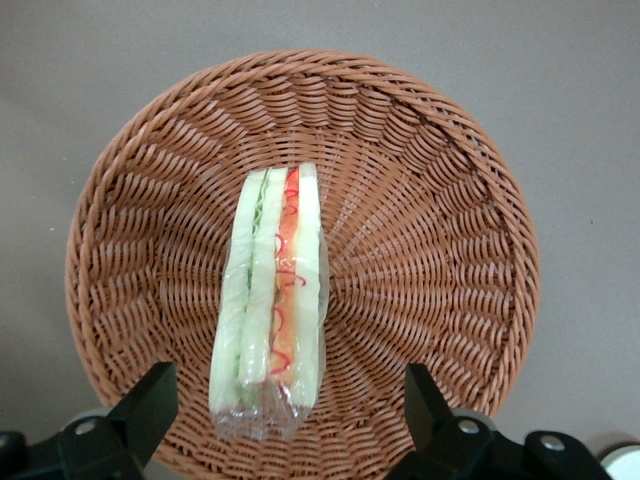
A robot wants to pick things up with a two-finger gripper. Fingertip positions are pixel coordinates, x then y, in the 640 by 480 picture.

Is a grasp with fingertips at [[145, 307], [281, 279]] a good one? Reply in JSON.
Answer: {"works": false, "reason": "slips"}

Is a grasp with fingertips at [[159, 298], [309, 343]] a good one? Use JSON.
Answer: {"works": false, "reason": "finger_hits_object"}

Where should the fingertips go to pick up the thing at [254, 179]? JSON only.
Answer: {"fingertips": [[193, 341], [344, 339]]}

